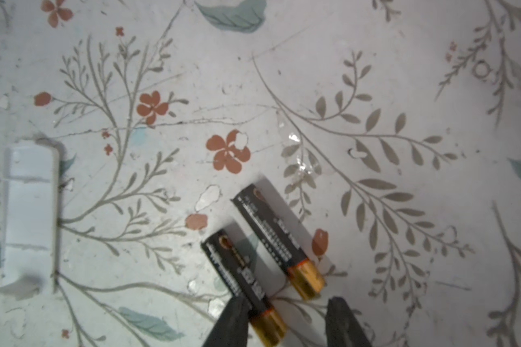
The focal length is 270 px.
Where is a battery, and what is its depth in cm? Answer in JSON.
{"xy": [267, 225], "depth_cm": 9.8}
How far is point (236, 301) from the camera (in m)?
0.088
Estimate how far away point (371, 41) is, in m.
0.100
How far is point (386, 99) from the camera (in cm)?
10.0
